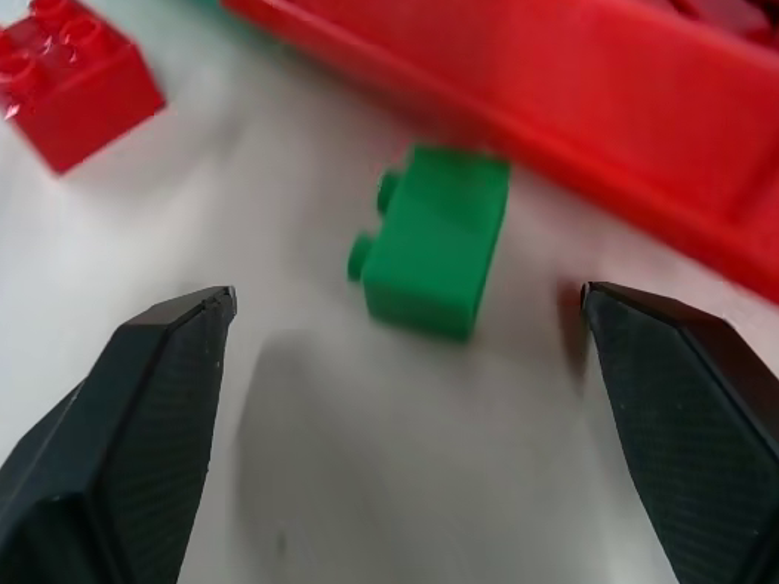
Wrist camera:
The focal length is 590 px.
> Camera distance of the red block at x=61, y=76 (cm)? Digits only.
12.2
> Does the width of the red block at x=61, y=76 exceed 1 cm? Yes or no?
Yes.
